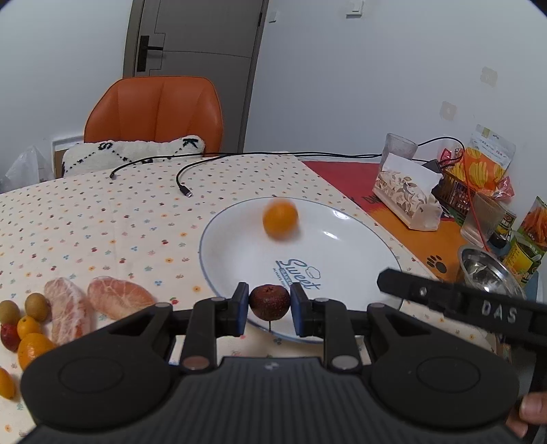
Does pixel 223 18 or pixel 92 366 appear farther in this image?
pixel 223 18

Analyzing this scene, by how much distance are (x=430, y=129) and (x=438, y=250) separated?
1.782 ft

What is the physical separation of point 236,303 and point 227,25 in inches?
69.30

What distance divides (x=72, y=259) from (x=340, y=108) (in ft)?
3.611

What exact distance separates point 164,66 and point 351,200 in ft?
4.755

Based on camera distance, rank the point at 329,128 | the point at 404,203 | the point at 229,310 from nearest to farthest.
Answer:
the point at 229,310 → the point at 404,203 → the point at 329,128

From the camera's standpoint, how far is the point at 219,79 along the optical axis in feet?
4.744

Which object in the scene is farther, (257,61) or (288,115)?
(257,61)

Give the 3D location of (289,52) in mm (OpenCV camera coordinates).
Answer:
(100, -1001, 1191)

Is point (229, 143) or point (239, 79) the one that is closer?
point (239, 79)

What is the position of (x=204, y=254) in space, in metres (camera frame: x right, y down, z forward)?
(-0.058, 0.022, 0.214)

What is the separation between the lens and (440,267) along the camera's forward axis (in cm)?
32.7

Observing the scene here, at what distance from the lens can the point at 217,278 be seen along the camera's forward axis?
0.205 meters

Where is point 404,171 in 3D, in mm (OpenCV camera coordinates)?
(258, -111, 439)

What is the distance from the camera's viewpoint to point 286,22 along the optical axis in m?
1.143

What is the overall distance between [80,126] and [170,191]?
4.568 feet

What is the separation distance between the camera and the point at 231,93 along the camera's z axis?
1545 millimetres

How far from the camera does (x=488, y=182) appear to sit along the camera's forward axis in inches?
19.93

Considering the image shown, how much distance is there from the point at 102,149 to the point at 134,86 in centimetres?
24.9

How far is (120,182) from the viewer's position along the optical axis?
1.195 ft

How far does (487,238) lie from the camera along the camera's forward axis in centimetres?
39.8

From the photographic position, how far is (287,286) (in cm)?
24.3

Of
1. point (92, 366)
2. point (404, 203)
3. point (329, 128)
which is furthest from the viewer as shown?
point (329, 128)
